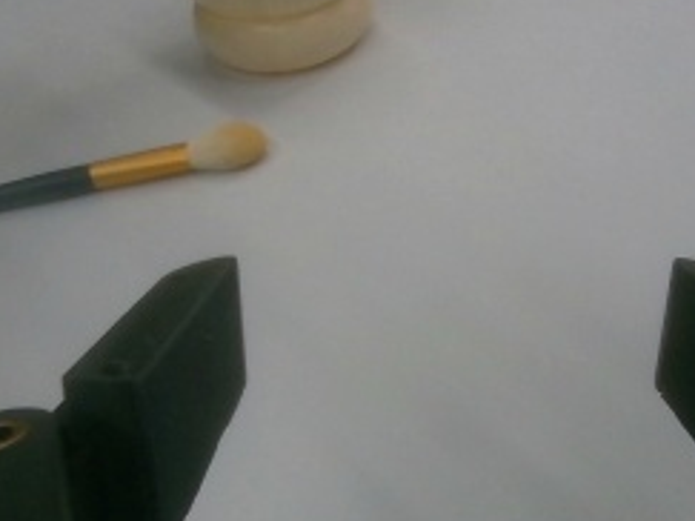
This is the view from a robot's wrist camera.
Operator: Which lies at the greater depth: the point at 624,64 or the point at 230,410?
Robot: the point at 624,64
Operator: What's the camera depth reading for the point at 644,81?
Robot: 305 millimetres
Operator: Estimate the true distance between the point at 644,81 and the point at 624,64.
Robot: 18 millimetres
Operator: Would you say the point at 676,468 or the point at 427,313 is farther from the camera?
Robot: the point at 427,313
